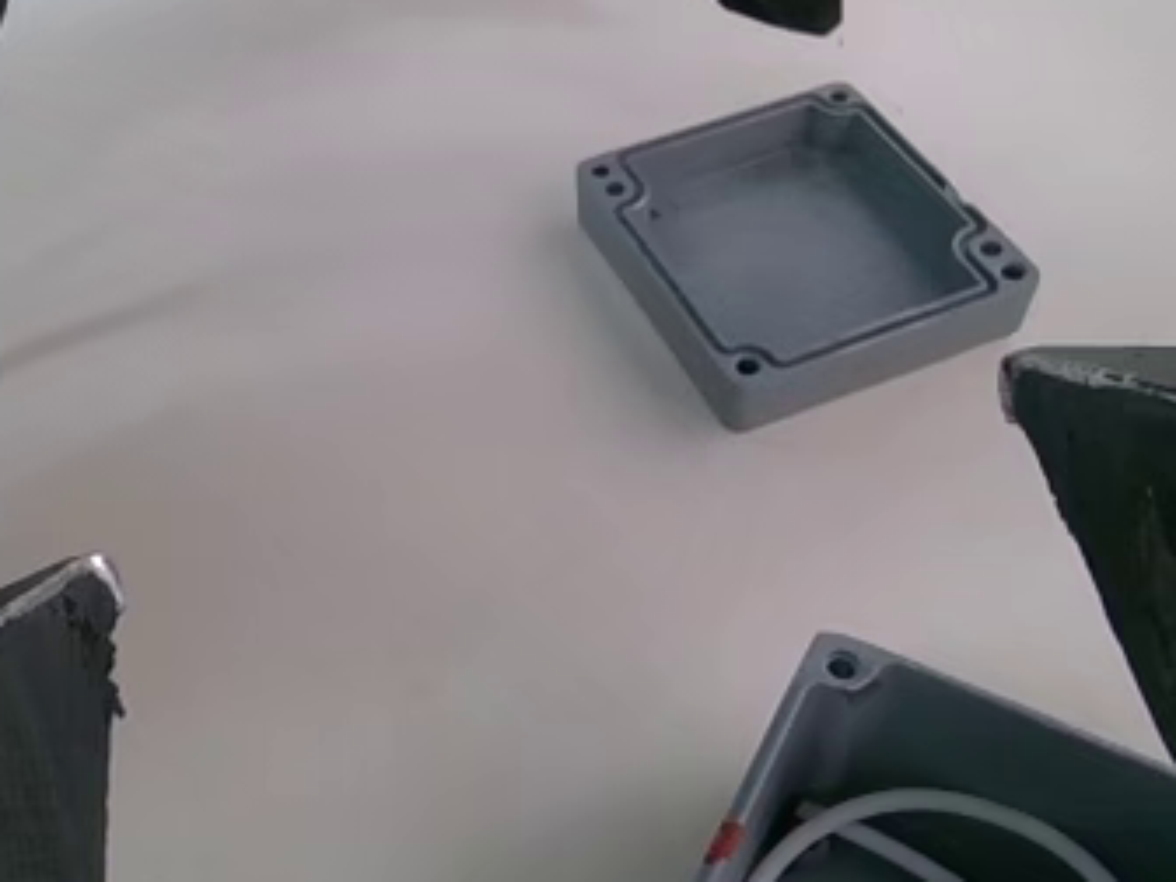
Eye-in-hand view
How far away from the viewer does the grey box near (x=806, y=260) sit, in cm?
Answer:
30.2 centimetres.
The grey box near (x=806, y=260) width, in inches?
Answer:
2.8 inches.
